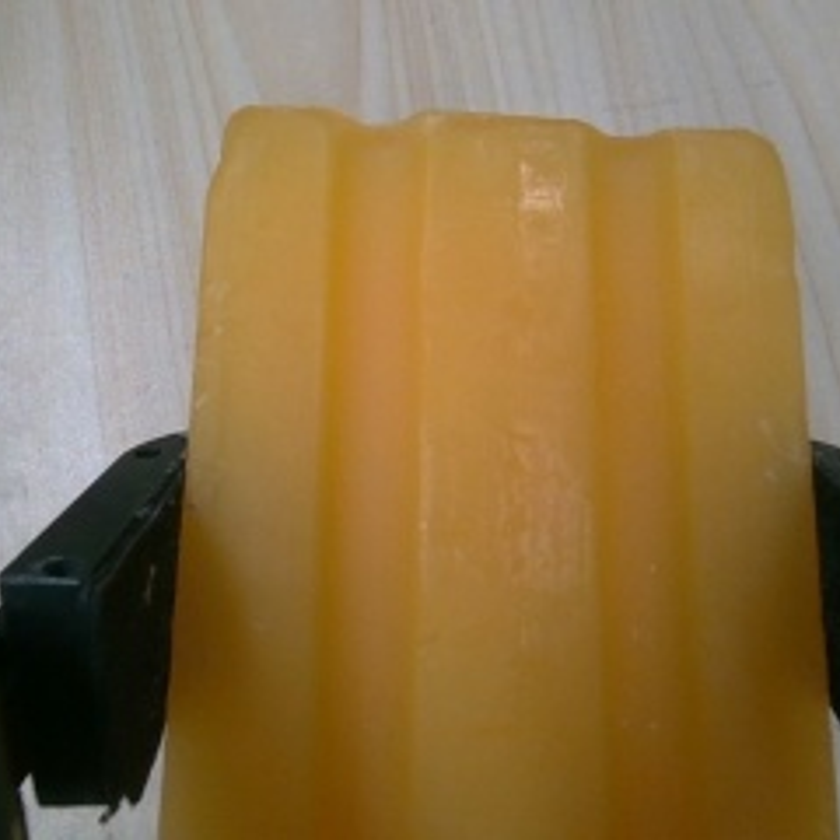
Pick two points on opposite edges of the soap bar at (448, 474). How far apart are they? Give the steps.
Actual size: about 6.4 cm
Edge pixels: (190, 474), (810, 474)
Apparent size = 810 - 190 = 620 px
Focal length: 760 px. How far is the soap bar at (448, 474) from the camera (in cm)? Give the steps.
Depth = focal length * actual size / apparent size = 760 * 6.4 / 620 = 7.8 cm
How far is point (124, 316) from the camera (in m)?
0.176
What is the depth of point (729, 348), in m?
0.077
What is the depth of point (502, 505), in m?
0.076
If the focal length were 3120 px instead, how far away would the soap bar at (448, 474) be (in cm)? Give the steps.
Depth = focal length * actual size / apparent size = 3120 * 6.4 / 620 = 32.2 cm
